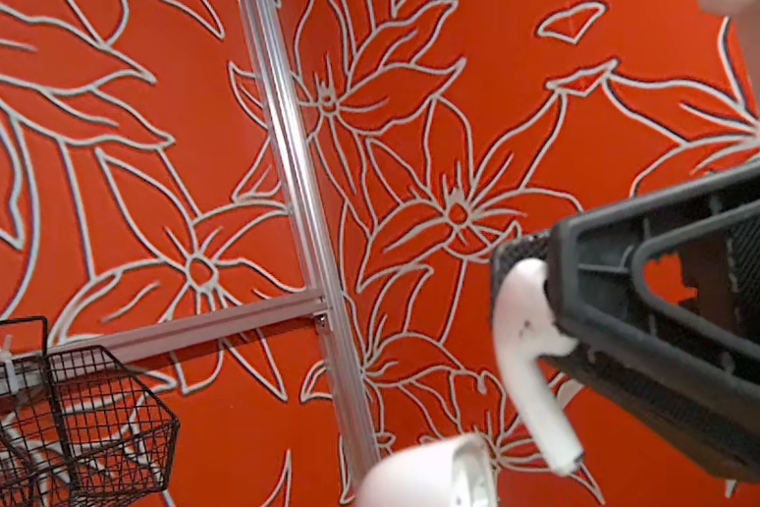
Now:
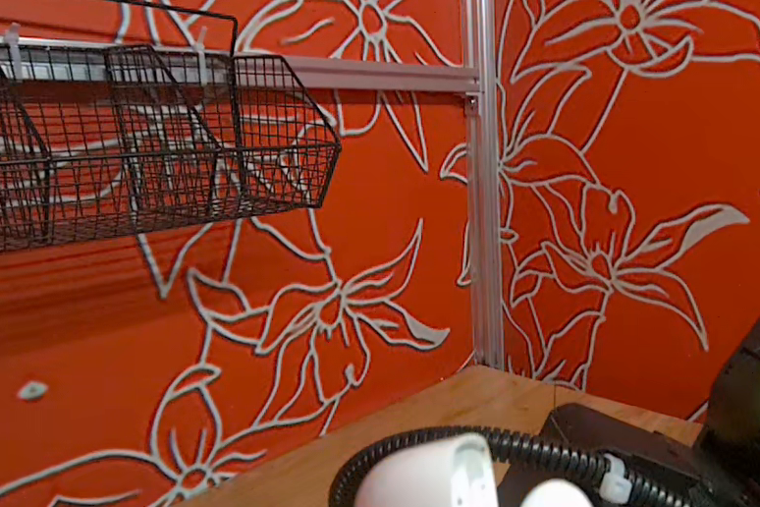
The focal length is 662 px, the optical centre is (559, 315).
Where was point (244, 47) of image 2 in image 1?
[60, 340]
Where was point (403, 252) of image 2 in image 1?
[274, 490]
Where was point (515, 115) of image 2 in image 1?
[367, 322]
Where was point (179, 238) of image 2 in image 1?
out of view
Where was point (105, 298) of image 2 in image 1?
out of view
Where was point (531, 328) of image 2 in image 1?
out of view
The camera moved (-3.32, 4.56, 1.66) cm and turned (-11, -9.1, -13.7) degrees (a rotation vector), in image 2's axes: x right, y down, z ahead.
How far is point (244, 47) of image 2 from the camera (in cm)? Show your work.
Match in image 1: (60, 340)
Lens distortion: small, but non-square pixels can throw off triangulation
Depth ~ 67.5 cm
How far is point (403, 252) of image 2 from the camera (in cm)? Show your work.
Match in image 1: (274, 490)
Lens distortion: small, but non-square pixels can throw off triangulation
Depth ~ 90.4 cm
